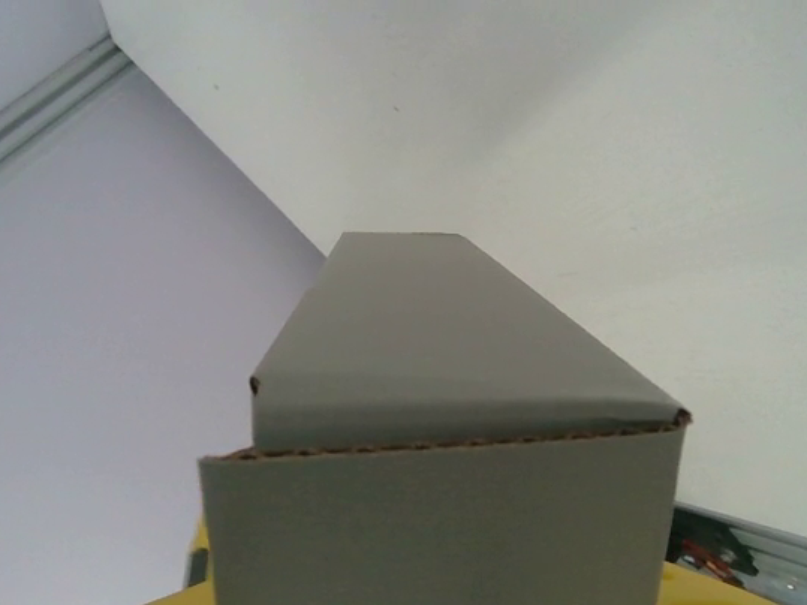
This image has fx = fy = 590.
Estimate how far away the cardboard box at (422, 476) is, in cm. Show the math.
Physical size ~ 4.0 cm
Opposite edges: (201, 476), (675, 476)
Size in the image = 675 - 201 = 474 px
Distance from the camera = focal length * physical size / size in the image = 590 * 4.0 / 474 = 5.0 cm
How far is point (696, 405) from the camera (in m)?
0.364
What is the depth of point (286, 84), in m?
0.425
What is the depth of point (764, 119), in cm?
19.5
